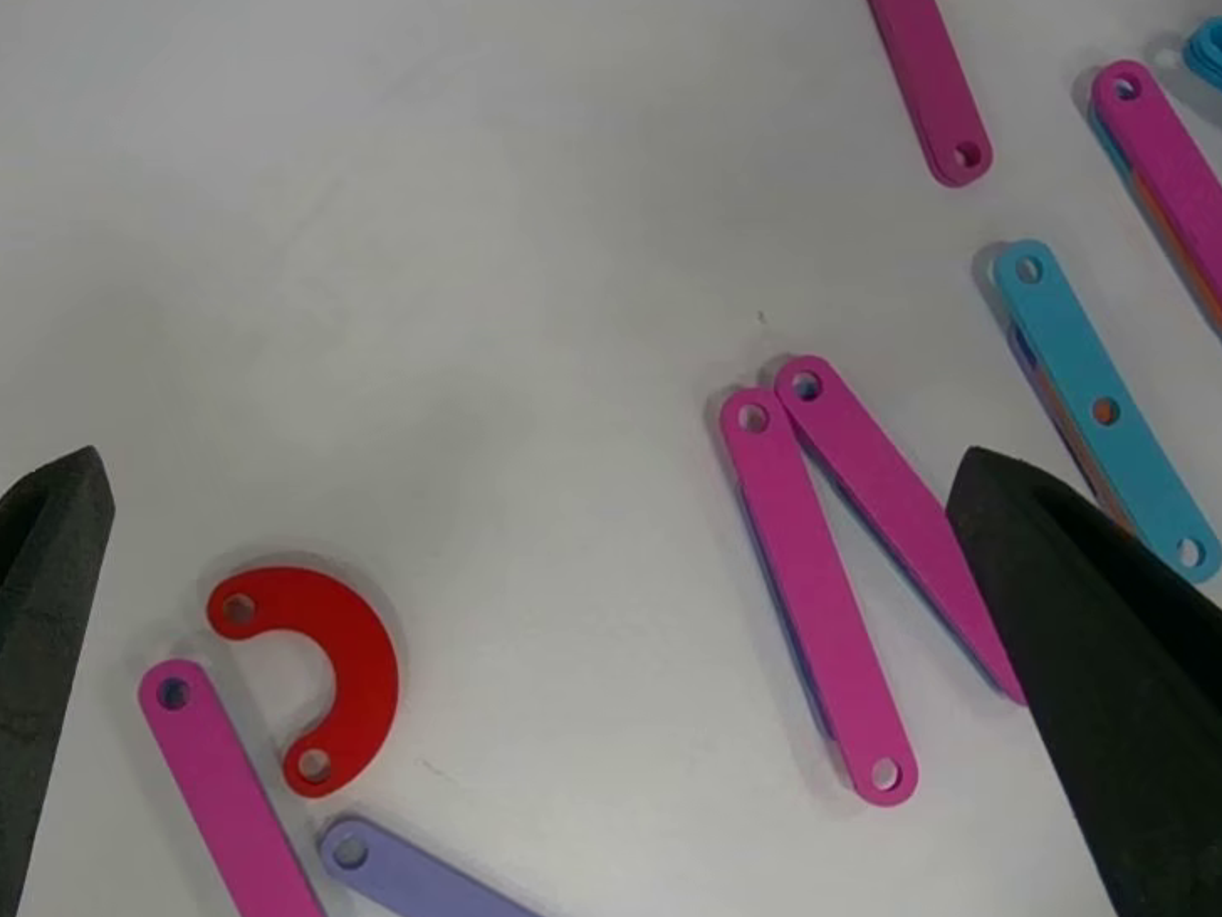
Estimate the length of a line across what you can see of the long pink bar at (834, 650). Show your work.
Real size ≈ 13.0 cm
Endpoints: (739, 391), (891, 804)
Size in the image = √((891 - 739)² + (804 - 391)²) = 440 px
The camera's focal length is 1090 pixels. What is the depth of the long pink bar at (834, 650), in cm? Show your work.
Depth = focal length × real size / size in the image = 1090 × 13.0 / 440 = 32.2 cm
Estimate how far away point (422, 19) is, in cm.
34.2
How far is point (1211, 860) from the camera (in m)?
0.083
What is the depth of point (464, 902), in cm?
31.1
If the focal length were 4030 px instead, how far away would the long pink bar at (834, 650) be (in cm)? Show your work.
Depth = focal length × real size / size in the image = 4030 × 13.0 / 440 = 119.1 cm
